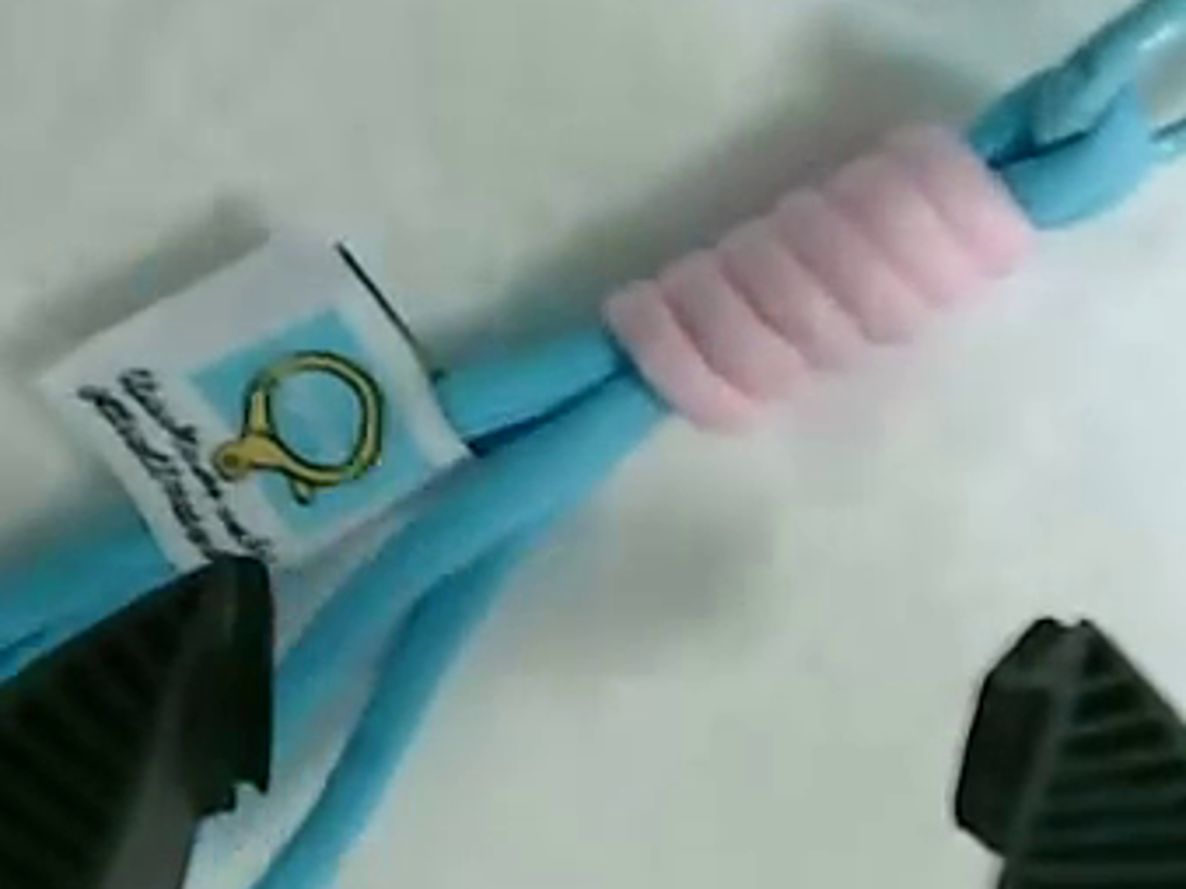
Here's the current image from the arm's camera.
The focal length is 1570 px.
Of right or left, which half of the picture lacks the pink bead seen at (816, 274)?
Left.
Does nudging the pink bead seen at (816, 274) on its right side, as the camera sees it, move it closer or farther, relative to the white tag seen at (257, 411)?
Closer.
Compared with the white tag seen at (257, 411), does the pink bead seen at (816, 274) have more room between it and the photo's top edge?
No.
